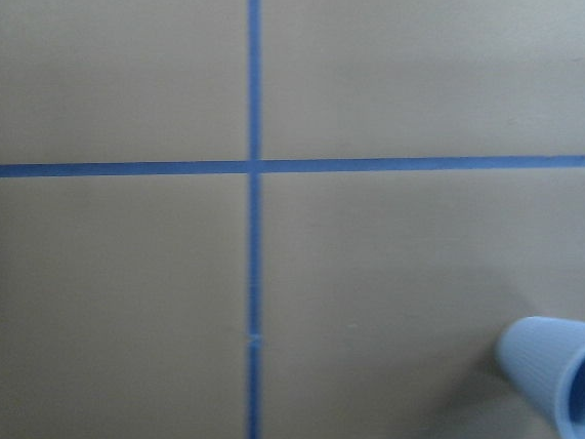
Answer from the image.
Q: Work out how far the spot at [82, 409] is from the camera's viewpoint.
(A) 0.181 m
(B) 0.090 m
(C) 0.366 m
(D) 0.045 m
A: C
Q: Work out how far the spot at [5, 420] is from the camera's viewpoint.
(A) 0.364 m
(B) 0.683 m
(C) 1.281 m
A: A
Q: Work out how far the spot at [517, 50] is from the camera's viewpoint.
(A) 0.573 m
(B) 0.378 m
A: B
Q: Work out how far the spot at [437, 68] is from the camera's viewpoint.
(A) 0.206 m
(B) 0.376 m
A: B
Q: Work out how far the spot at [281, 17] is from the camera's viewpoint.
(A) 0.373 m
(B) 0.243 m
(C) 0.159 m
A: A
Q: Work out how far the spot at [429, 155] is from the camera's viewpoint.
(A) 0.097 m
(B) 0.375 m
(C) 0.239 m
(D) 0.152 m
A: B
